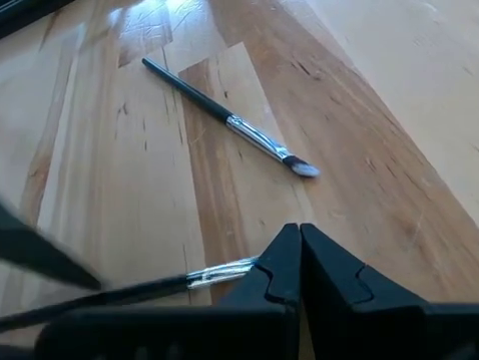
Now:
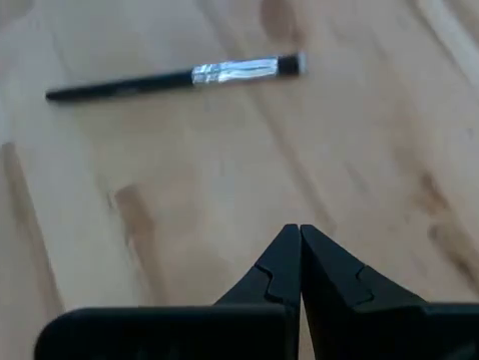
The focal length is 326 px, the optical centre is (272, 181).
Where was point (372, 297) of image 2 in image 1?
on the gripper
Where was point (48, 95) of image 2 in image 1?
out of view
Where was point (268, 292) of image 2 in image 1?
on the gripper
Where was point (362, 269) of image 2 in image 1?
on the gripper
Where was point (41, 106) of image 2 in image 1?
out of view
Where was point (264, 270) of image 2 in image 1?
on the gripper
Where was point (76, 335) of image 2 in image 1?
on the gripper
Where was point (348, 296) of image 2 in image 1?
on the gripper
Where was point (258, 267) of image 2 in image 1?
on the gripper
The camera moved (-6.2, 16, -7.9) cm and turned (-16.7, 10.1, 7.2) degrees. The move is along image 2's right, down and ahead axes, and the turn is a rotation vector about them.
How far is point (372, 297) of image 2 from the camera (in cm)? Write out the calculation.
Match in image 1: it moves with the camera, so can't triangulate
Depth ≈ 6.1 cm
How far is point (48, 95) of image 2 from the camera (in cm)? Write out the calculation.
Match in image 1: out of view, so can't triangulate
Depth ≈ 17.2 cm
